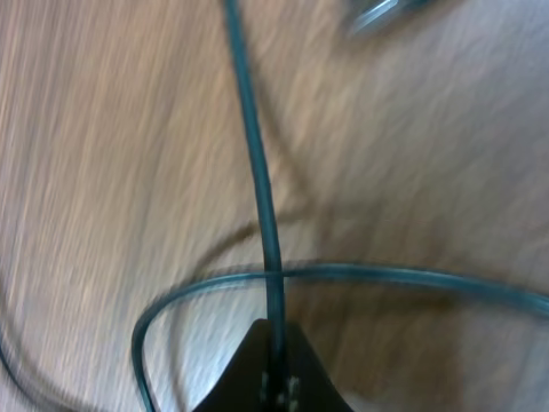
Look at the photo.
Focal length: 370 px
Q: Can you tell how far the surface at (180, 263) is from the camera?
A: 117 mm.
Q: is the camera less than 230 mm away from the surface at (318, 16)
Yes or no?
A: Yes.
Q: From this vantage point, how far off is the surface at (471, 377)?
A: 84 mm.
Q: How much distance separates the camera from the surface at (232, 200)?
A: 109 mm.
Q: what depth is the surface at (512, 195) at
A: 80 mm.
Q: Estimate the true distance between the surface at (232, 200) and the surface at (512, 195).
A: 71 mm.
Q: How much deeper does the surface at (33, 371) sit in the image than the surface at (463, 171)?
A: 63 mm.
